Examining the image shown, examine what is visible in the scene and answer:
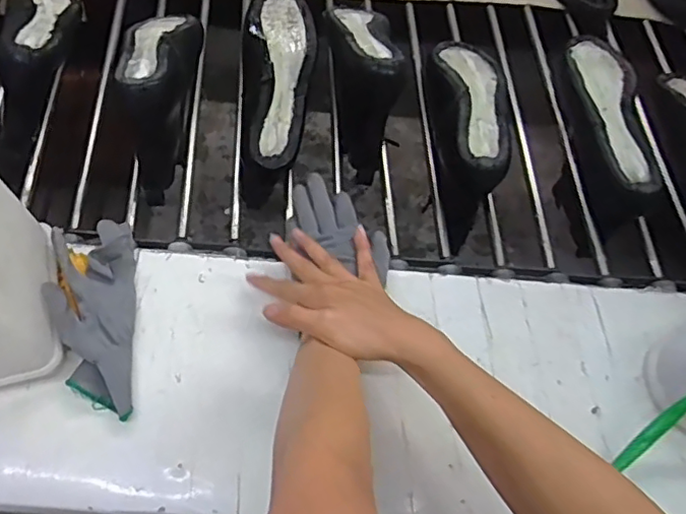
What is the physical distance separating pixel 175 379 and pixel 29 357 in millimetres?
125

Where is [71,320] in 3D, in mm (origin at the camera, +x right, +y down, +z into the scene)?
(-233, 55, 475)

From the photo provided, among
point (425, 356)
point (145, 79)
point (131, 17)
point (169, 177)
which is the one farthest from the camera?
point (131, 17)

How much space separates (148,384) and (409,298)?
256 millimetres

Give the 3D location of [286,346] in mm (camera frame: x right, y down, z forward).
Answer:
(-53, 79, 522)

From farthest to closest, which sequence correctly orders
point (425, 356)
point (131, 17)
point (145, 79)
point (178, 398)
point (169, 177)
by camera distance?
point (131, 17), point (169, 177), point (145, 79), point (178, 398), point (425, 356)

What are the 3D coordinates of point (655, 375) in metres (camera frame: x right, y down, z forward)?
(0.282, 0.107, 0.589)

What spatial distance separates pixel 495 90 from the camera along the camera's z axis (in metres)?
0.688

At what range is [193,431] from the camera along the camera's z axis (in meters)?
0.493

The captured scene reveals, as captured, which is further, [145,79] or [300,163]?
[300,163]

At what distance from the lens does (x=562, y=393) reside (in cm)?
57.2

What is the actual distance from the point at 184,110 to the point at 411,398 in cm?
39.8

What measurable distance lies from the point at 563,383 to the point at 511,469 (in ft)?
0.606

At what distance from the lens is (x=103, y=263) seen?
52.5cm

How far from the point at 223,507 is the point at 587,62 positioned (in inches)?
25.22

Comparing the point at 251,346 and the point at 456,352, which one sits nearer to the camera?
the point at 456,352

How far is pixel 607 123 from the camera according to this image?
686 millimetres

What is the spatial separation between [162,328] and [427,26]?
22.18 inches

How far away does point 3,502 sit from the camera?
449mm

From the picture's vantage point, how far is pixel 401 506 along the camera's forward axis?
0.510 metres

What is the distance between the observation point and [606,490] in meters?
0.395

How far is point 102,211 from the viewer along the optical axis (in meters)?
0.594

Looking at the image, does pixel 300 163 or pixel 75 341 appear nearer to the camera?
pixel 75 341
